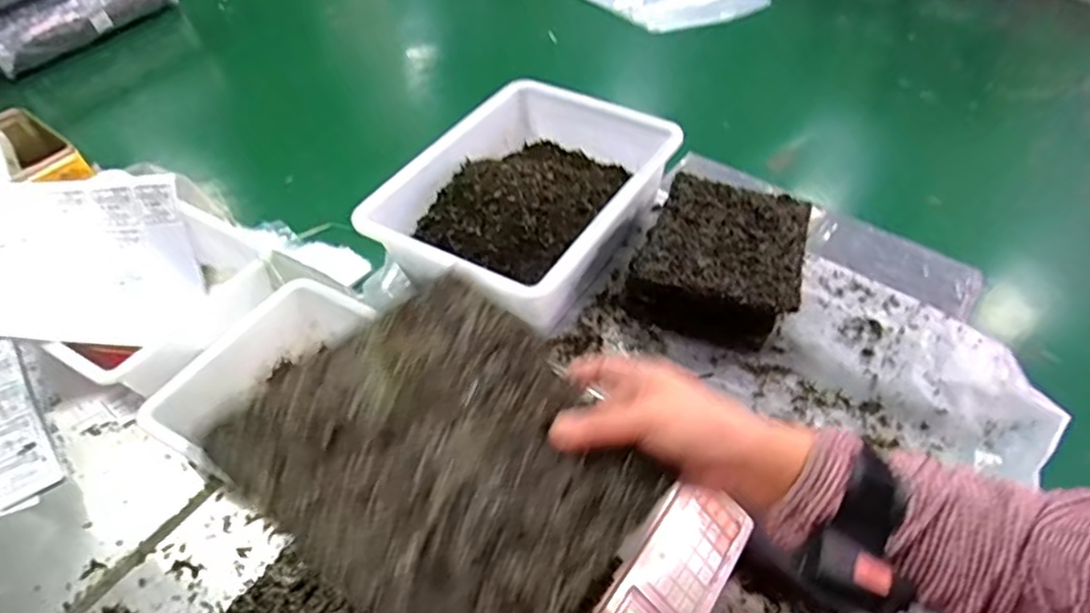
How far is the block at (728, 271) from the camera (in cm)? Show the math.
Edge pixels: (628, 263), (801, 301)
Real size ≈ 21.8 cm
Size in the image = √((801 - 628)² + (301 - 263)²) = 177 px
Focal length ≈ 630 px
Depth = focal length × real size / size in the image = 630 × 21.8 / 177 = 77.6 cm
